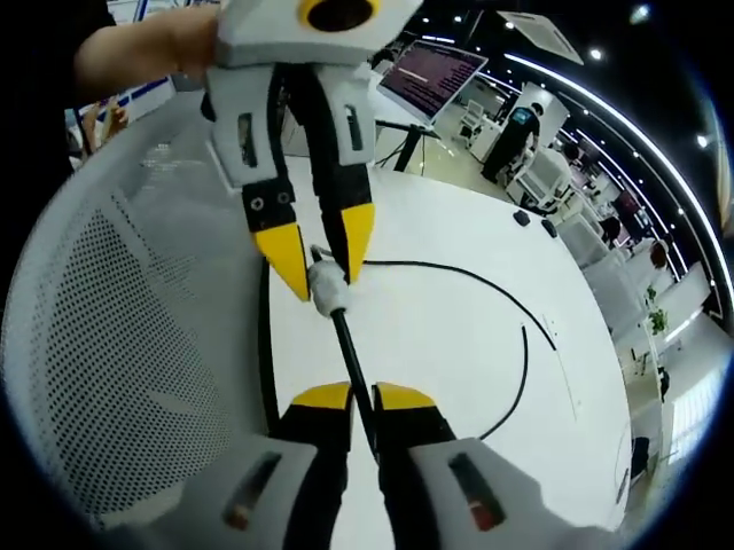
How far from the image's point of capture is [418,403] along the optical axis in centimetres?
8.8

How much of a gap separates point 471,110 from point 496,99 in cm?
147.0

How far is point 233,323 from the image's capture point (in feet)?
0.779

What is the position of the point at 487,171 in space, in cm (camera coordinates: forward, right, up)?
(279.8, 164.9, 146.7)

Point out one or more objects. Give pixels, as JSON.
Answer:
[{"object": "black cable", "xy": [346, 337]}]

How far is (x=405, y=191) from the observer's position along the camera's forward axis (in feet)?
1.760

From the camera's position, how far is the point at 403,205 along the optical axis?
49.8 centimetres

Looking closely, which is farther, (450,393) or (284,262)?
(450,393)

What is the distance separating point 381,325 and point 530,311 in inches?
14.43

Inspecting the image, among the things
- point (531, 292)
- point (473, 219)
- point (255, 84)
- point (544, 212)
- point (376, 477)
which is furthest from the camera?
point (544, 212)

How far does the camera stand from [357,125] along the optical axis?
108 mm

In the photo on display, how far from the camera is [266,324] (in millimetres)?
283

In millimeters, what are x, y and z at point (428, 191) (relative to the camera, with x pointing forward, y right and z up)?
(575, 154, 219)

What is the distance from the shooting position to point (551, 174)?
68.59 inches

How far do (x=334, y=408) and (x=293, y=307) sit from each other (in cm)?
22.3

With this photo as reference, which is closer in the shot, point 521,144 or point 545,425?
point 545,425

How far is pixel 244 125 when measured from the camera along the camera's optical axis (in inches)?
3.20

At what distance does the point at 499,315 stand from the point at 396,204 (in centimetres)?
30.6
